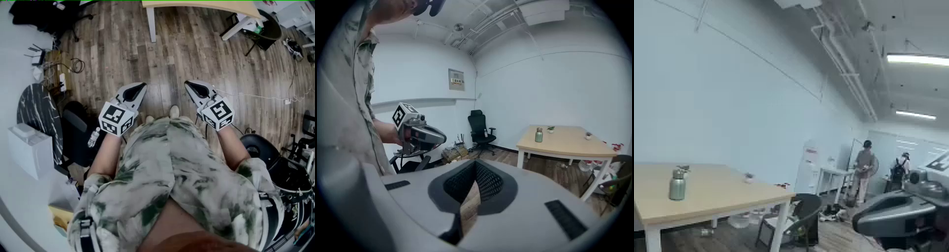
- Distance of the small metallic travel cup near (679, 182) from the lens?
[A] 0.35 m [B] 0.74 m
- B
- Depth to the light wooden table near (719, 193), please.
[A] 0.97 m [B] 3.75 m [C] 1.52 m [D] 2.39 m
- A
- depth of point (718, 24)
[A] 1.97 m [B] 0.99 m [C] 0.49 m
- A
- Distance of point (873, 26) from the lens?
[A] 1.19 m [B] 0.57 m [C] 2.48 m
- C
